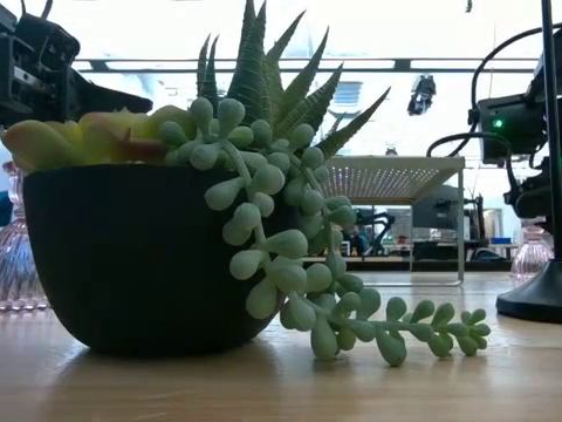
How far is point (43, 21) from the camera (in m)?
0.380
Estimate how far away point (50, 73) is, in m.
0.364
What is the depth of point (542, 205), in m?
0.374
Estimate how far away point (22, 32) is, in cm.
37.6
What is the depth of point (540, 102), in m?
0.435
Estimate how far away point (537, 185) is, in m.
0.445
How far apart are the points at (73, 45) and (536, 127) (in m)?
0.516
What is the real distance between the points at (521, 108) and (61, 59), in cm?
50.6
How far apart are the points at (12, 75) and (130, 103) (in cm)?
9.7
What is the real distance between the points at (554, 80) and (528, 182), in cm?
11.3
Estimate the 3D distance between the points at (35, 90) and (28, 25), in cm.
8.1
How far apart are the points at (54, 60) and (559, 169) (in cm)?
55.5
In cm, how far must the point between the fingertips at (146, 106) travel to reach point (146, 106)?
0.3
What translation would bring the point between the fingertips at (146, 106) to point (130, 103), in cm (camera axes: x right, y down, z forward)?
-1.2, 0.0, -1.0
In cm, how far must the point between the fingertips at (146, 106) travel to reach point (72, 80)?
6.9
